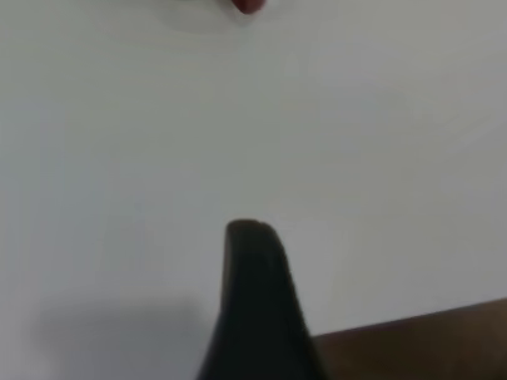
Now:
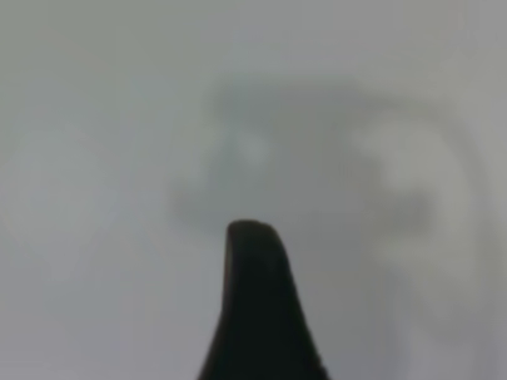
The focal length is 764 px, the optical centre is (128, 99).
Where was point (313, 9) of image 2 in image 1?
out of view
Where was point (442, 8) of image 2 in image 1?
out of view
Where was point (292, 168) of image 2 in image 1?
out of view
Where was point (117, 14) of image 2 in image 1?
out of view
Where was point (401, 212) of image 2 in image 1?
[85, 119]
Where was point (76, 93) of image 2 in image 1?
out of view
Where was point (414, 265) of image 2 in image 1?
[100, 162]
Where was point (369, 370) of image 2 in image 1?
[72, 264]
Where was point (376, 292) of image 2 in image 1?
[71, 192]
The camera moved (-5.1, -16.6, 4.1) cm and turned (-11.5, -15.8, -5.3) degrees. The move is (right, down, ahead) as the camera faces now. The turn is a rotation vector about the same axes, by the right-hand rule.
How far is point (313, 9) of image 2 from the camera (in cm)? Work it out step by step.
Same point in image 1: out of view, so can't triangulate
Estimated depth ≈ 51.9 cm
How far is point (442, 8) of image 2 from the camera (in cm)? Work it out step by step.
Same point in image 1: out of view, so can't triangulate
Estimated depth ≈ 49.6 cm
